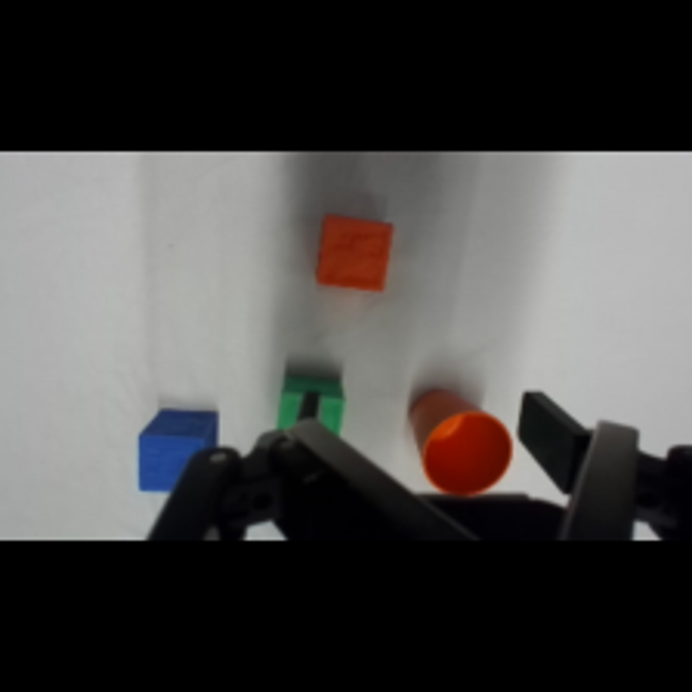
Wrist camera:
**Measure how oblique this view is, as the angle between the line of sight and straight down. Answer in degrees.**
14

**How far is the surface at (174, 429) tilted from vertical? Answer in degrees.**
4

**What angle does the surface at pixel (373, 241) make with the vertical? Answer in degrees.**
85

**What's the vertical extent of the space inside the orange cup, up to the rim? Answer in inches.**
3

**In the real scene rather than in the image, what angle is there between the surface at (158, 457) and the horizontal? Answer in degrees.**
1

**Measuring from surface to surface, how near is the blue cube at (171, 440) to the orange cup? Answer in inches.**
7

